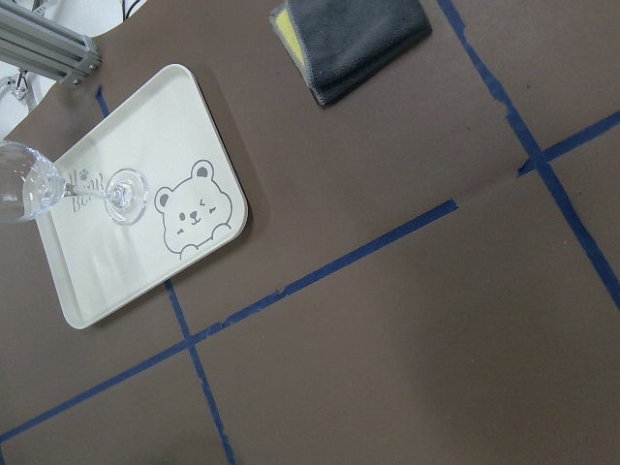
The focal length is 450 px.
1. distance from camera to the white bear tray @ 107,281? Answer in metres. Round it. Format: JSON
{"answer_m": 0.56}
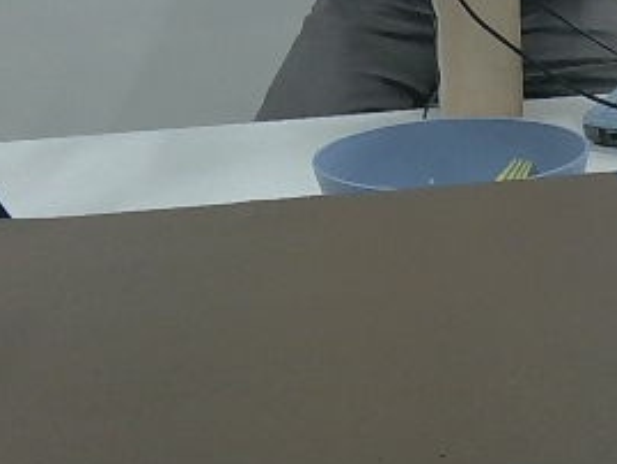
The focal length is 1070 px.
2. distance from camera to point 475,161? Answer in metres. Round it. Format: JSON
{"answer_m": 0.83}
